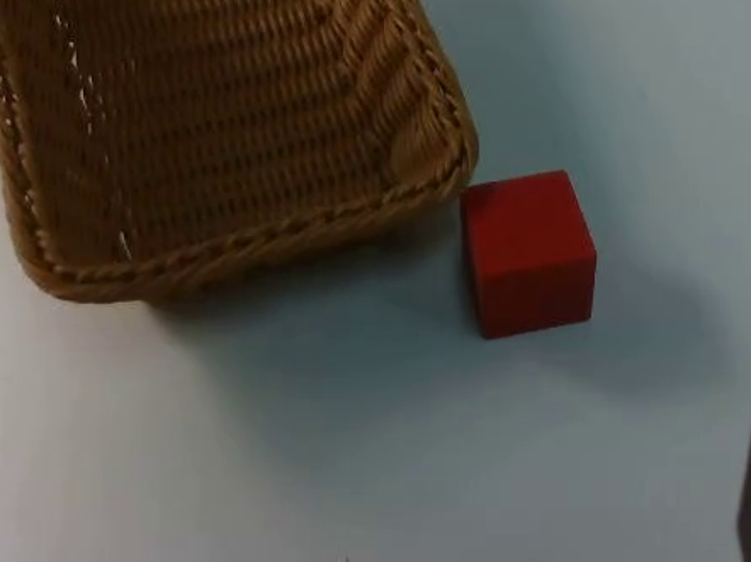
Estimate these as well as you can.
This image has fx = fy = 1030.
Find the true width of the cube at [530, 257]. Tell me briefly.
It's about 52 mm across.
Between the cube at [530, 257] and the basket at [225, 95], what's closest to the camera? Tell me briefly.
The cube is nearer the lens.
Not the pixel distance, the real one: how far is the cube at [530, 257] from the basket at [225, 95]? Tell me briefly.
Just about 210 mm.
